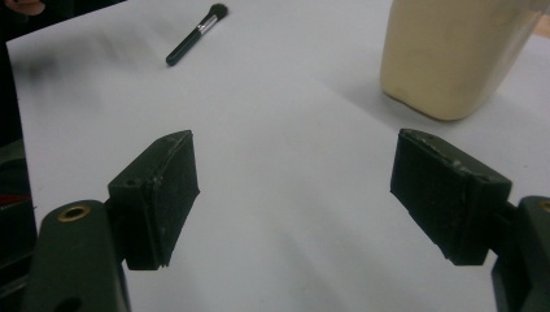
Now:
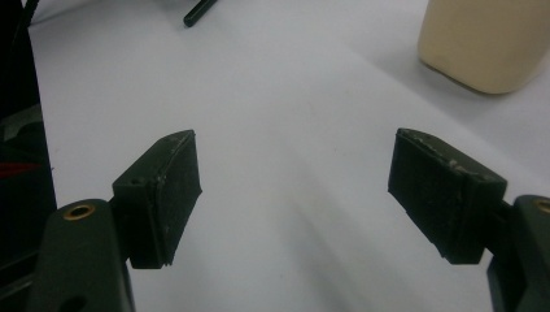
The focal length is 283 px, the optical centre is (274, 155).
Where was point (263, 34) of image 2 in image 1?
[241, 71]
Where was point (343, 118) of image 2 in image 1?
[315, 147]
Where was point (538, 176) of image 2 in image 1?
hidden
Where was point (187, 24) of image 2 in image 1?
[169, 63]
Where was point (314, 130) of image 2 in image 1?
[289, 159]
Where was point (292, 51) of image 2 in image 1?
[268, 86]
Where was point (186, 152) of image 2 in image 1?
on the gripper
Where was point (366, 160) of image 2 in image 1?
[337, 185]
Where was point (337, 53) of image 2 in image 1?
[309, 87]
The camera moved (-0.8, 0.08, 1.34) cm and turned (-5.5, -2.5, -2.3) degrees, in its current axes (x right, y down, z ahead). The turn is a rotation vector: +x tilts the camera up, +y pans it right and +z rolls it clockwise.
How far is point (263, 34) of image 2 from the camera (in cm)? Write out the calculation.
In image 1: (241, 71)
Lens distortion: small
Without the rotation = (241, 71) rotated by (5.5, 2.5, 2.3) degrees = (257, 40)
Shift in x = 257 - 263 = -6 px, too small to triangulate
Depth ≈ 30.3 cm
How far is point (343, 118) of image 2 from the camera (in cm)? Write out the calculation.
In image 1: (315, 147)
Lens distortion: small
Without the rotation = (315, 147) rotated by (5.5, 2.5, 2.3) degrees = (329, 121)
Shift in x = 329 - 343 = -14 px
Pixels from centre = 329 - 274 = 55 px
Depth = (focal length · move right - pixels from centre · move ahead) / shift = (283 · (-0.8) - 55 · 1.34) / (-14) = (-226.4 - 73.7) / (-14) = -300.1 / (-14) = 21.4 cm
